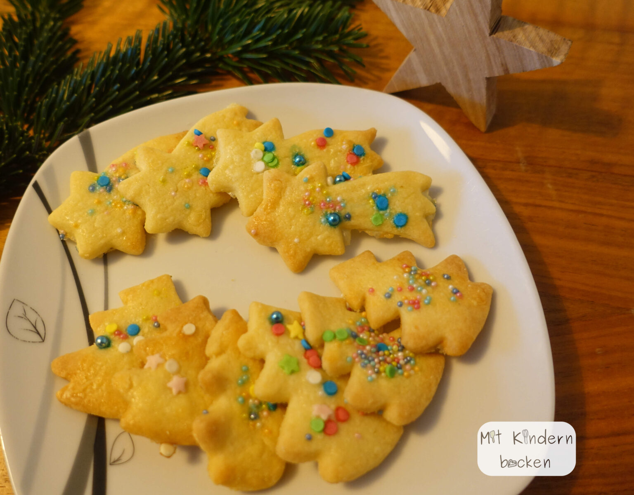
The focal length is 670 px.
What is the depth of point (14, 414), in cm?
24.8
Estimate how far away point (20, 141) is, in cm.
29.7
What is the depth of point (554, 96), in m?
0.347
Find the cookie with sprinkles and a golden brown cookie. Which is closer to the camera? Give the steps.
Cookie with sprinkles: pixel (338, 211), depth ≈ 28.1 cm
Golden brown cookie: pixel (236, 414), depth ≈ 24.4 cm
Compare the depths: 24.4 < 28.1
Closer: golden brown cookie
